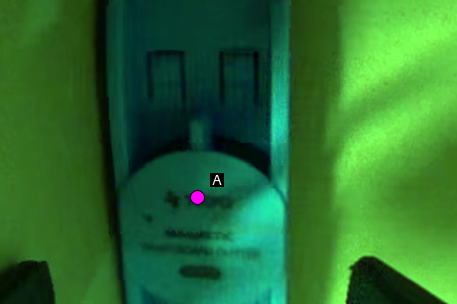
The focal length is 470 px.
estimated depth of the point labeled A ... 13.9 centimetres
